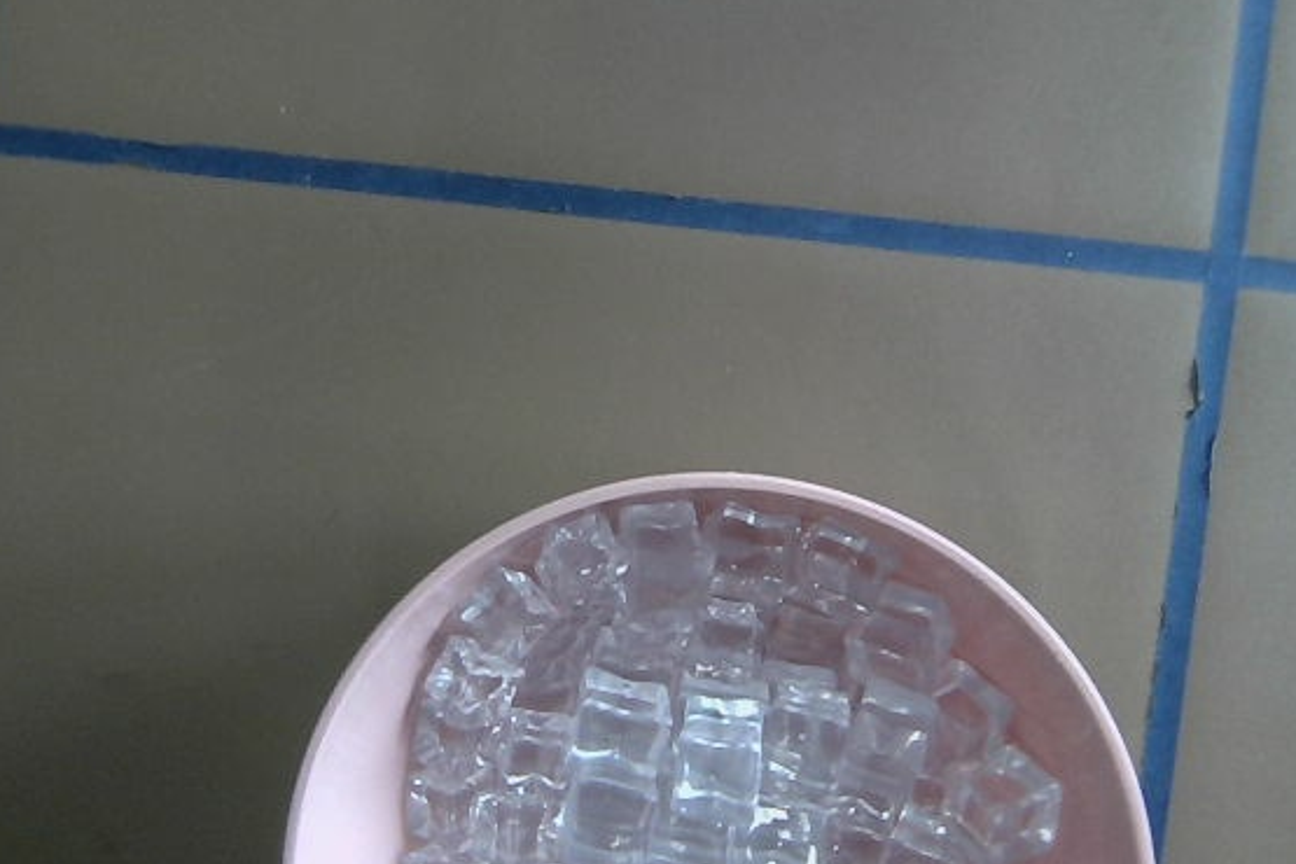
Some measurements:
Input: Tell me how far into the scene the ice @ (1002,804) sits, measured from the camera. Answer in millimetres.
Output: ~286mm.
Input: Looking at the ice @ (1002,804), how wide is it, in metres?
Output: ~0.03m.
